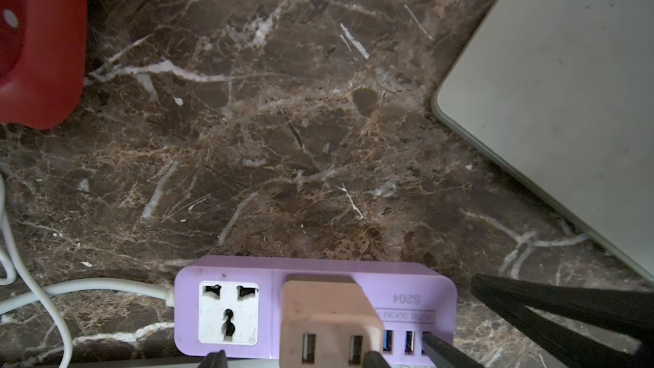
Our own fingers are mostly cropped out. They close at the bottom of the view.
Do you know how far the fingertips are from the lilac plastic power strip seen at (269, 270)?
5.4 cm
